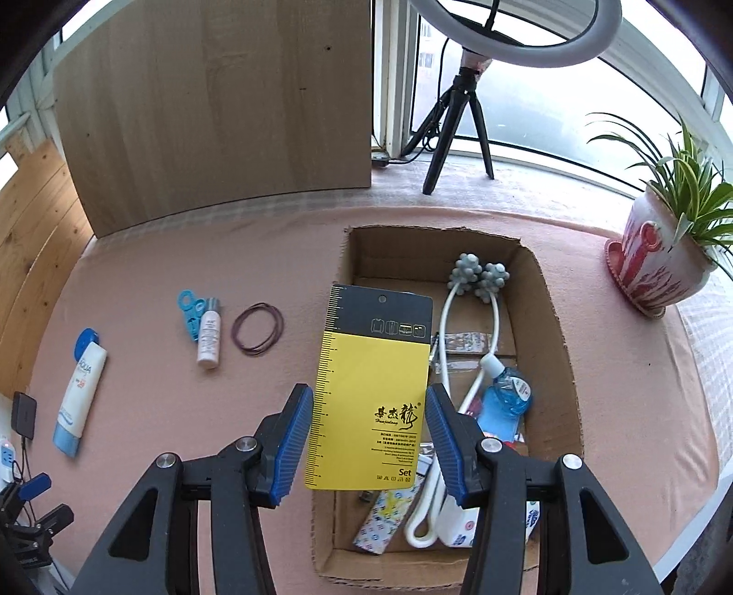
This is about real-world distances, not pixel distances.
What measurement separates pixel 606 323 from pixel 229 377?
0.420 m

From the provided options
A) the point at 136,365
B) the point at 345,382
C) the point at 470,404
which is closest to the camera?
the point at 345,382

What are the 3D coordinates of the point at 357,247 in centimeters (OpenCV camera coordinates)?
(-1.0, -6.2, 24.6)

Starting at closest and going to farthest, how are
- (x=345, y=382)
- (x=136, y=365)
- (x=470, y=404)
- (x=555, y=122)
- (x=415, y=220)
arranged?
(x=345, y=382) < (x=470, y=404) < (x=136, y=365) < (x=415, y=220) < (x=555, y=122)

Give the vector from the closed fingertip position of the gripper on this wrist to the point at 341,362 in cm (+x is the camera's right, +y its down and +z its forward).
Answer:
(-1.3, -1.6, -0.4)

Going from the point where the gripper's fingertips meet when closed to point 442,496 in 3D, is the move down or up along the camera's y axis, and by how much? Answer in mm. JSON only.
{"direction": "down", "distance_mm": 86}

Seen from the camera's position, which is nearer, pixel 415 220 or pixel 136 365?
pixel 136 365

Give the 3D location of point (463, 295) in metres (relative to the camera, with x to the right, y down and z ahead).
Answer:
(0.092, -0.021, 0.262)

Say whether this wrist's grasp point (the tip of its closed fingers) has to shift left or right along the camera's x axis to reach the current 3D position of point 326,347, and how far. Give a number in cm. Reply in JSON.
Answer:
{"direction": "left", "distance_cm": 2.0}

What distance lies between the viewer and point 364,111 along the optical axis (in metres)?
0.286

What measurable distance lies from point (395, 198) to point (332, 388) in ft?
1.015

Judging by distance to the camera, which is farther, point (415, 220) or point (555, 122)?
point (555, 122)

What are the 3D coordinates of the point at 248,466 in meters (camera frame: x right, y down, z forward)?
(-0.035, 0.044, 0.069)

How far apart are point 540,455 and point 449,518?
0.092 meters

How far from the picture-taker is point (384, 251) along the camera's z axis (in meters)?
0.250

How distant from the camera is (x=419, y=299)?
13.4 cm

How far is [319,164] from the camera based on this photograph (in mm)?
337

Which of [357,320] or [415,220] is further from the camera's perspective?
[415,220]

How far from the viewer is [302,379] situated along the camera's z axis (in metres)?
0.228

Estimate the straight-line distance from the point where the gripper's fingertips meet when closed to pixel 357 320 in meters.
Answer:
0.036

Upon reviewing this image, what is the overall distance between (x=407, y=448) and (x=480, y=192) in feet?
1.296

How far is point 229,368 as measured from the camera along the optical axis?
0.231 meters

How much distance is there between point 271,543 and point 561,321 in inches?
13.63

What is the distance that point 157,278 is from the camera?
28.8 cm

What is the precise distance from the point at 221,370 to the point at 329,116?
318mm

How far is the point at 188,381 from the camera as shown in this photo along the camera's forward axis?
22.2 cm

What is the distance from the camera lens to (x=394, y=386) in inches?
4.82
